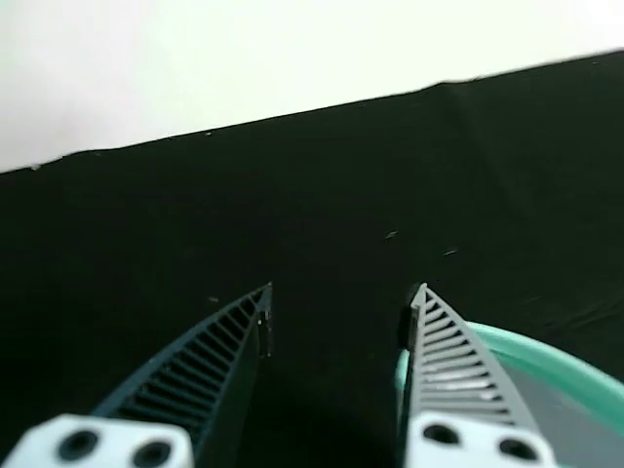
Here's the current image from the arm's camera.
1. depth from camera for pixel (558, 213)
41.6cm, roughly.
2. Distance from pixel (498, 435) to pixel (528, 331)?
Just about 33.0cm.
3. For this image, determine the depth of pixel (445, 381).
Close to 8.7cm.
4. Is pixel (498, 435) more in the foreground than pixel (302, 309)? Write 1 for yes and 0 for no.
1
